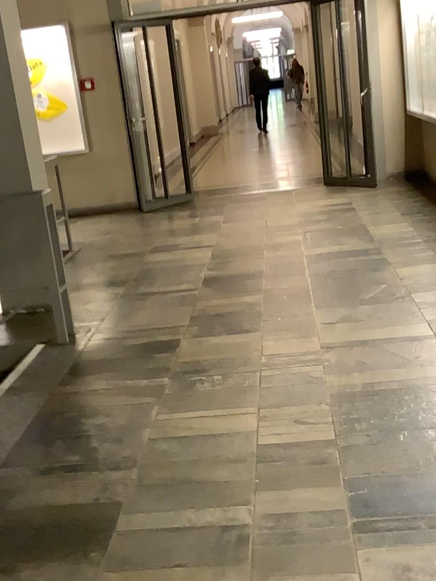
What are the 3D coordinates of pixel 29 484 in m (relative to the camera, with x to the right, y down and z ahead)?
(-0.72, 0.74, 3.04)

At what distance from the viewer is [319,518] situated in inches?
101

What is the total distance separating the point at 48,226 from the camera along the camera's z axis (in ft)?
15.4

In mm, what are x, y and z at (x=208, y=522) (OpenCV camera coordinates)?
(-30, 761, 2630)

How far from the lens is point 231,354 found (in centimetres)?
418

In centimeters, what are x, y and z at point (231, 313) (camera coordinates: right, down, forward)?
(8, 14, 485)

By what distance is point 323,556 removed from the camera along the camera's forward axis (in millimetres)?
2363

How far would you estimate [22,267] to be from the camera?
4.74m

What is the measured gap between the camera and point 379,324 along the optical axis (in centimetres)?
433

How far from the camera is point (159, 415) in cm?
355

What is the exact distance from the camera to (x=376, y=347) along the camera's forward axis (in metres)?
4.01

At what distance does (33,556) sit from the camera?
2537 mm
